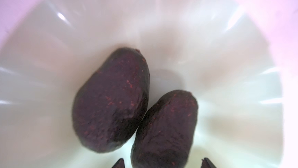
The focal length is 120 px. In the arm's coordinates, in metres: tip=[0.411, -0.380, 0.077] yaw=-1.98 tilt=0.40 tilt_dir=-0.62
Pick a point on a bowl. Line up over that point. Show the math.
Bowl: at (40, 106)
Spot straight below the gripper: (161, 166)
Offset right in the image ≈ -0.096 m
Offset up in the image ≈ 0.046 m
Image right, in the arm's axes = (cos(yaw), sin(yaw)) = (cos(-1.98), sin(-1.98)) = (-0.398, -0.917)
Image up, in the arm's axes = (-sin(yaw), cos(yaw)) = (0.917, -0.398)
Move = offset right · image right + offset up · image up = -0.096 · (-0.398, -0.917) + 0.046 · (0.917, -0.398) = (0.080, 0.070) m
Target = tip + move = (0.411, -0.380) + (0.080, 0.070) = (0.491, -0.310) m
Distance to move = √(0.080² + 0.070²) = 0.106 m
Lined up before the move (within 0.02 m)? 0.106 ≥ 0.02, so no
